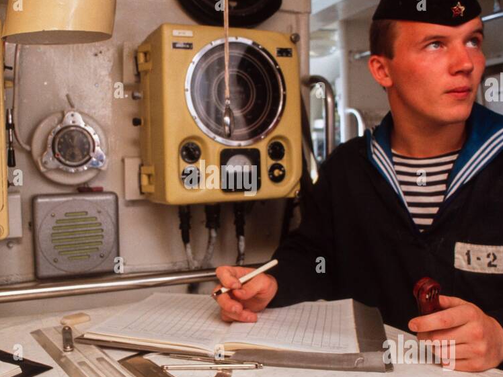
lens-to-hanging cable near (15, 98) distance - 1.44 metres.
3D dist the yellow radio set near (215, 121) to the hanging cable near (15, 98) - 0.45 metres.
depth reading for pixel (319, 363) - 0.96 metres.
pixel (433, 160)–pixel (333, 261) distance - 0.32 metres.
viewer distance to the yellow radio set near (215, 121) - 1.48 metres.
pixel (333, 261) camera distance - 1.50 metres.
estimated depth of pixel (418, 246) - 1.31 metres.
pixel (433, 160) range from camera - 1.38 metres.
